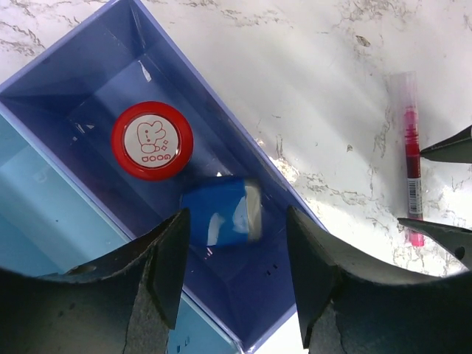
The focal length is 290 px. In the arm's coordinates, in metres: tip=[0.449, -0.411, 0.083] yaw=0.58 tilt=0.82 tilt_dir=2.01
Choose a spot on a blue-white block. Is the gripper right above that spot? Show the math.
Blue-white block: at (221, 220)
Where the gripper would land: (231, 206)
Offset right in the picture: about -0.005 m
Offset up in the picture: about -0.008 m
Picture right, in the arm's axes = (cos(yaw), sin(yaw)) = (cos(0.58), sin(0.58)) = (0.836, 0.548)
Picture up, in the arm's axes = (-sin(yaw), cos(yaw)) = (-0.548, 0.836)
Move = offset right * picture right + offset up * picture up = -0.005 * (0.836, 0.548) + (-0.008) * (-0.548, 0.836) = (0.000, -0.009) m
New position = tip + move = (0.449, -0.411) + (0.000, -0.009) = (0.449, -0.420) m
Length of the move = sqrt(0.000^2 + (-0.009)^2) = 0.009 m
Lined up (within 0.02 m)? 0.009 < 0.02, so yes
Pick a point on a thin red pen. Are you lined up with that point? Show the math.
Thin red pen: at (411, 169)
Where the gripper would land: (231, 206)
Offset right in the picture: about 0.151 m
Offset up in the picture: about 0.018 m
Picture right, in the arm's axes = (cos(yaw), sin(yaw)) = (cos(0.58), sin(0.58)) = (0.836, 0.548)
Picture up, in the arm's axes = (-sin(yaw), cos(yaw)) = (-0.548, 0.836)
Move = offset right * picture right + offset up * picture up = 0.151 * (0.836, 0.548) + 0.018 * (-0.548, 0.836) = (0.116, 0.098) m
New position = tip + move = (0.449, -0.411) + (0.116, 0.098) = (0.565, -0.313) m
Length of the move = sqrt(0.116^2 + 0.098^2) = 0.152 m
Lined up (within 0.02 m)? 0.152 >= 0.02, so no
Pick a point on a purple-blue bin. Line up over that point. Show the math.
Purple-blue bin: at (66, 81)
Where the gripper would land: (231, 206)
Offset right in the picture: about -0.085 m
Offset up in the picture: about 0.069 m
Picture right, in the arm's axes = (cos(yaw), sin(yaw)) = (cos(0.58), sin(0.58)) = (0.836, 0.548)
Picture up, in the arm's axes = (-sin(yaw), cos(yaw)) = (-0.548, 0.836)
Move = offset right * picture right + offset up * picture up = -0.085 * (0.836, 0.548) + 0.069 * (-0.548, 0.836) = (-0.109, 0.011) m
New position = tip + move = (0.449, -0.411) + (-0.109, 0.011) = (0.340, -0.400) m
Length of the move = sqrt((-0.109)^2 + 0.011^2) = 0.110 m
Already lined up (within 0.02 m)? 0.110 >= 0.02, so no
